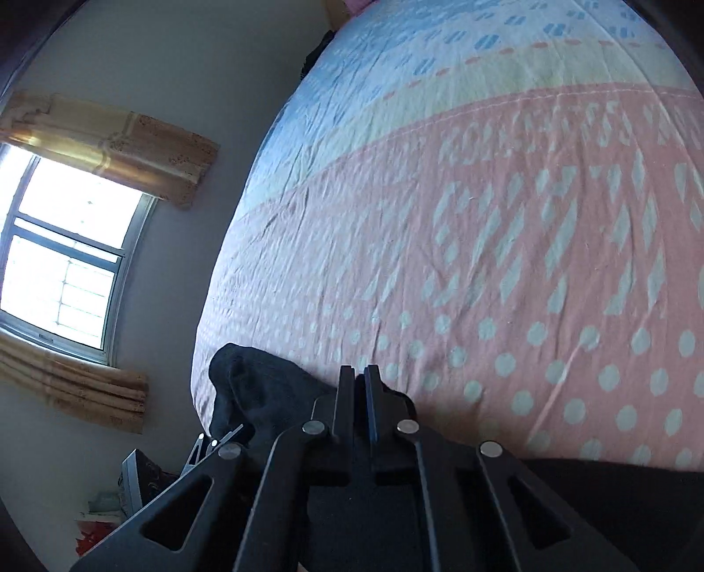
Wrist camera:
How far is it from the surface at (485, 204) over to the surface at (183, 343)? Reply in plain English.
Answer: Straight line: 1443 millimetres.
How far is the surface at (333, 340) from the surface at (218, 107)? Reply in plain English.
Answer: Just about 1653 millimetres.
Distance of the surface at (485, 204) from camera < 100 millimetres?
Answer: no
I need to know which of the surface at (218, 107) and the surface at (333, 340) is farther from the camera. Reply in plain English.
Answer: the surface at (218, 107)
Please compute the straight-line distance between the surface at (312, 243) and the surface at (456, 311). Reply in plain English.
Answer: Around 175 millimetres, point to point.
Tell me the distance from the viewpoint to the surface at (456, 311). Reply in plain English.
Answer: Approximately 140 millimetres.
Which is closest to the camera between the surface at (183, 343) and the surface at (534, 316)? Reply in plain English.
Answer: The surface at (534, 316), I think.
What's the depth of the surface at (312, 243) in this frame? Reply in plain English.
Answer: About 269 millimetres from the camera.
